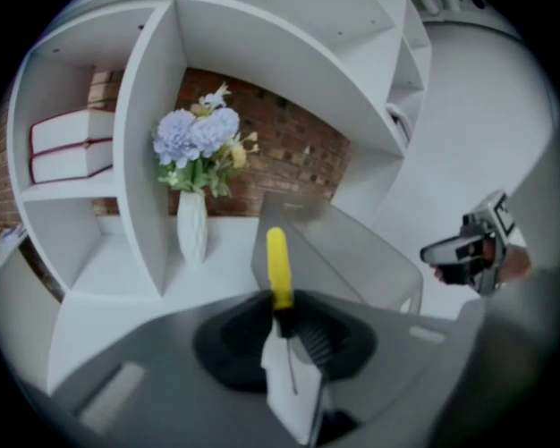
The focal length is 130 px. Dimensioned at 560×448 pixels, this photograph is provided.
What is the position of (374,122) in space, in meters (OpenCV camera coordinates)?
(0.250, -0.270, 0.264)

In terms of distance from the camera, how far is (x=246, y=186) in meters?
0.501

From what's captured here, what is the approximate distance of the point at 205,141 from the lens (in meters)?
0.138

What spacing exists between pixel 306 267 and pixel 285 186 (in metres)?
0.461

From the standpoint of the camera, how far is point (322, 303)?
73 mm

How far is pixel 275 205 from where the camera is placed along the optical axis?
25.2 centimetres

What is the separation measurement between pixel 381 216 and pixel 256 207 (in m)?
0.525

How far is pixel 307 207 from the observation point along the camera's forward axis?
0.429 meters

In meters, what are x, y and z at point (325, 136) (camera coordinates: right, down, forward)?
(0.198, -0.388, 0.517)

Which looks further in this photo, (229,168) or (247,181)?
(247,181)

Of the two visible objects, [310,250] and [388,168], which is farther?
[388,168]

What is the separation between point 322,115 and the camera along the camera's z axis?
374 mm

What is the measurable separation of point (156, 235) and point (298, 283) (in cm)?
31.6

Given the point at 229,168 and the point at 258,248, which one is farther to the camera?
the point at 258,248

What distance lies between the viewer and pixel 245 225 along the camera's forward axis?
505mm

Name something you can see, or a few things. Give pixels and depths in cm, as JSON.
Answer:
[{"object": "yellow pen", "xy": [278, 267], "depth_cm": 12.2}, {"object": "box", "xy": [352, 255], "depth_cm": 36.3}]

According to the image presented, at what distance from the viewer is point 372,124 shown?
28.0cm

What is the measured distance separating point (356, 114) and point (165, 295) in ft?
2.155
